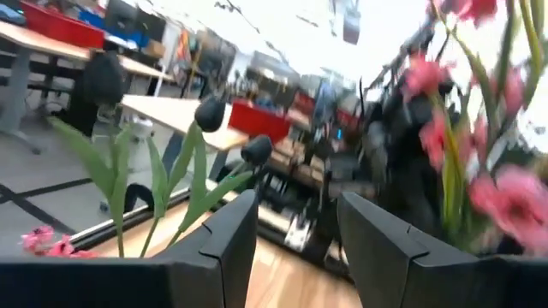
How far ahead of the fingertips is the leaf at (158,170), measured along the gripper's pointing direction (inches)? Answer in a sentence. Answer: The along-axis distance from the fingertips to the leaf at (158,170) works out to 8.0in.
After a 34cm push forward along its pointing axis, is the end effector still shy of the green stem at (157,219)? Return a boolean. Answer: false
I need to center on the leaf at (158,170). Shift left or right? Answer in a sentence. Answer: Measured against the claw, the leaf at (158,170) lies left.
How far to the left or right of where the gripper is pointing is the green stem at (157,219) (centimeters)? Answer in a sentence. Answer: To line the gripper up with the green stem at (157,219), it needs to move 14.5cm left.
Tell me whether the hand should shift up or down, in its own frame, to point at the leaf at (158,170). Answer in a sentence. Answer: For pointing at the leaf at (158,170), the required vertical shift in the gripper's own frame is down.
